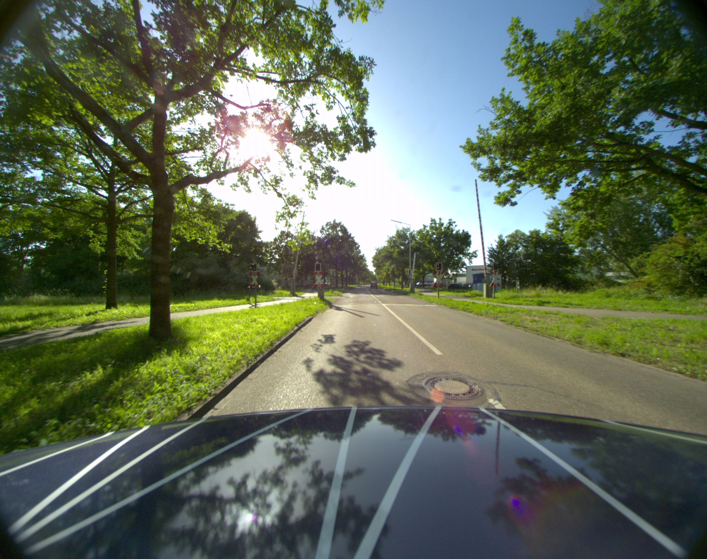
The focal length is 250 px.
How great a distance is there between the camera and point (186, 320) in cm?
928

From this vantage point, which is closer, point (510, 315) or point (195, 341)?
point (195, 341)

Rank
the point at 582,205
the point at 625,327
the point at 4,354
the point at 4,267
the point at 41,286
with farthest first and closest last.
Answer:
the point at 4,267 → the point at 41,286 → the point at 582,205 → the point at 625,327 → the point at 4,354

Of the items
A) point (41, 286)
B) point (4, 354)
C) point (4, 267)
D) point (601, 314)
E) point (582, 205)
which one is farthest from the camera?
point (4, 267)

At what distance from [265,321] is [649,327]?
12.4 metres

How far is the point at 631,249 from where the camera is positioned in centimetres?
3063

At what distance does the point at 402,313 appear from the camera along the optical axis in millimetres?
11714

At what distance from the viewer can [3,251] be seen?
3220cm

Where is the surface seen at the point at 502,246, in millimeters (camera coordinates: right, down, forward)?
(21952, -5362, 36815)

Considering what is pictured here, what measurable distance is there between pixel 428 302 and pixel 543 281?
26.3 meters

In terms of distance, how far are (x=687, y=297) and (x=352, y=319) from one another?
1893 centimetres

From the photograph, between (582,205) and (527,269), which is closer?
(582,205)

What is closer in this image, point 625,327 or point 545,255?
point 625,327

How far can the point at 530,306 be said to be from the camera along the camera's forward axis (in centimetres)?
1456

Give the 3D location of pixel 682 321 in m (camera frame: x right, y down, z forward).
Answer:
(10.73, 1.27, 8.13)

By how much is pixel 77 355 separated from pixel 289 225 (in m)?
8.67

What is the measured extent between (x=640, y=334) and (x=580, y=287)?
114 ft

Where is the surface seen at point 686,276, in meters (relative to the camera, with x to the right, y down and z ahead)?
(18.73, -0.31, 14.01)

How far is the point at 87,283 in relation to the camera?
31.1 meters

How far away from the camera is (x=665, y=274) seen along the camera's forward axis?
14511 mm

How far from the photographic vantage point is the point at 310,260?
207 feet

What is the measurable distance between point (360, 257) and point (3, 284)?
55.2m

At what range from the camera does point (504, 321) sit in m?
9.18
